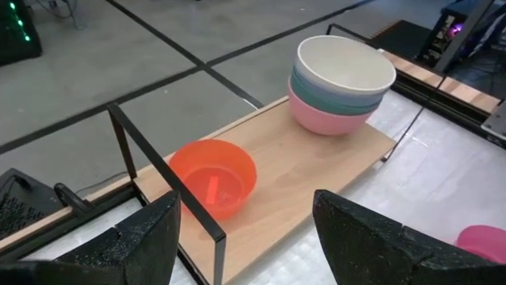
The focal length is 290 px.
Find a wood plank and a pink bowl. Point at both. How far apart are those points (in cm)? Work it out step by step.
Wood plank: at (306, 162), depth ≈ 46.4 cm
Pink bowl: at (321, 122), depth ≈ 46.3 cm
Difference in the image plane ≈ 6.7 cm
Depth difference = 46.4 − 46.3 = 0.1 cm
Distance = √(difference in the image plane² + depth difference²) = √(6.7² + 0.1²) = 6.7 cm
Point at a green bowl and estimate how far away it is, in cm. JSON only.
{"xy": [331, 108], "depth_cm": 43.1}
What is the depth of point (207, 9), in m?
2.922
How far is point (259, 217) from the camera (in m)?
0.391
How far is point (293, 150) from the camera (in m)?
0.480
